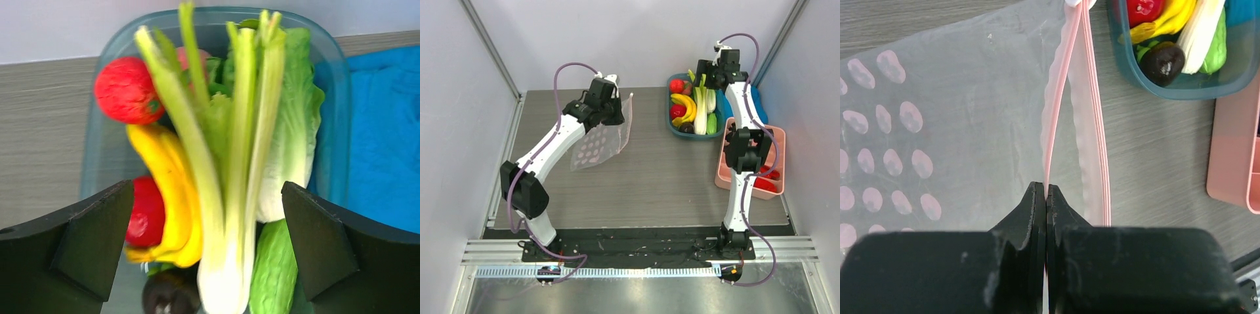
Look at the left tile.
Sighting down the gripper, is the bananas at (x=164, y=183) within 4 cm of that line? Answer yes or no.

No.

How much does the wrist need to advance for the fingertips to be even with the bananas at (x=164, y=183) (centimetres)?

About 5.5 cm.

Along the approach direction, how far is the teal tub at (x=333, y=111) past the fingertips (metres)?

About 0.103 m.

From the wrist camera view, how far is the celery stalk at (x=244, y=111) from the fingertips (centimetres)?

About 6.5 cm.

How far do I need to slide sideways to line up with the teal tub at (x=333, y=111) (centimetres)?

Right by 11.6 cm.

